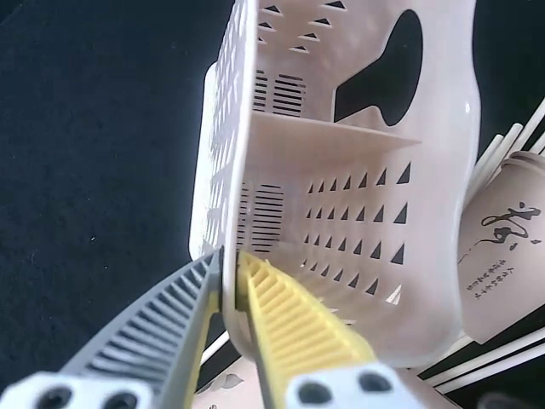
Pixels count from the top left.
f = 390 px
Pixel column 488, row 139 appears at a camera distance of 265 mm.
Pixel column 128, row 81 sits 321 mm from the camera.
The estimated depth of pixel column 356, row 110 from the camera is 276 mm.
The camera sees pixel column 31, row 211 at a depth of 332 mm.
